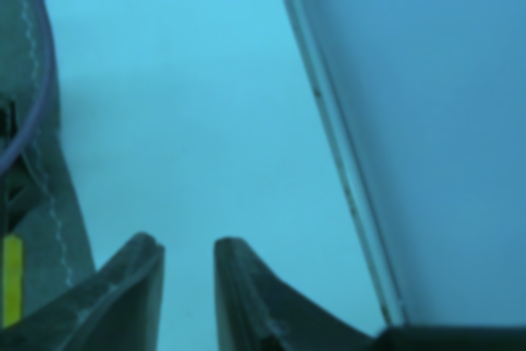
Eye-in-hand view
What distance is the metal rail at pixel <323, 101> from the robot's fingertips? 42.7cm
